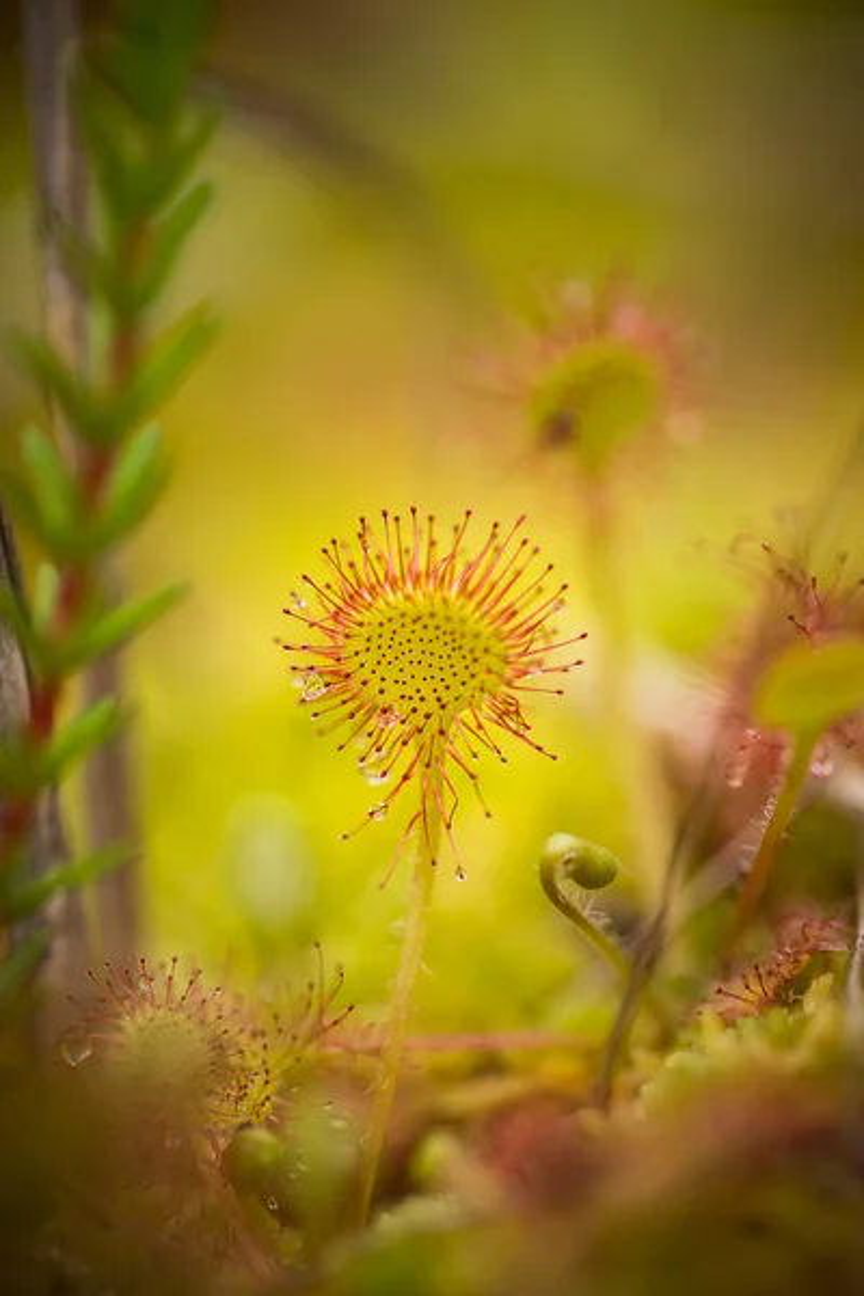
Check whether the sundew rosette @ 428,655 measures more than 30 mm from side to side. No.
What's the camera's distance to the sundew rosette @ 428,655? 86 mm.
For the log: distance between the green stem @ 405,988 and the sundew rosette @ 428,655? 16 mm.
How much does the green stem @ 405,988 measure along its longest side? 22 mm.
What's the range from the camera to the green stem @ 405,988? 83 mm.
